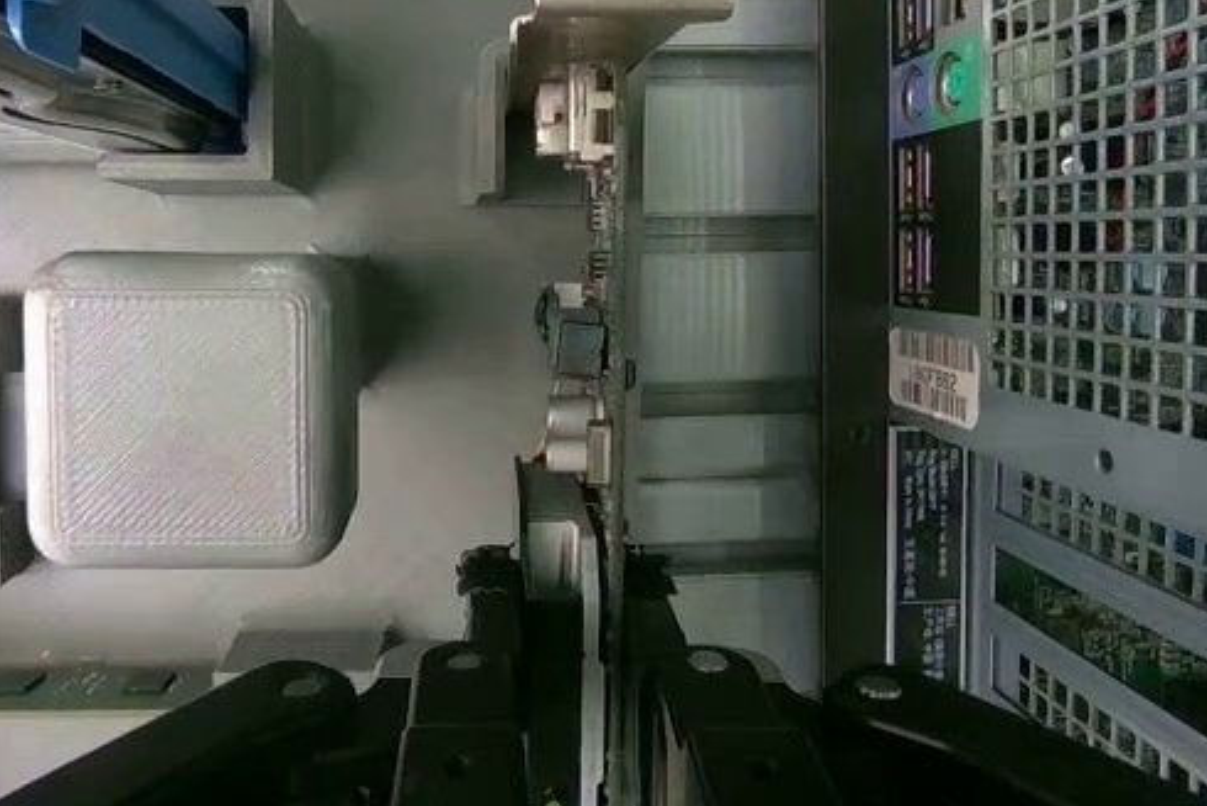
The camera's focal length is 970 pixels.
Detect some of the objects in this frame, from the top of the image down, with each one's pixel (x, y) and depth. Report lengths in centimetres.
- gray holder block: [498, 161], 18.7 cm
- gray plastic box: [183, 410], 8.5 cm
- gray holder block: [355, 654], 21.6 cm

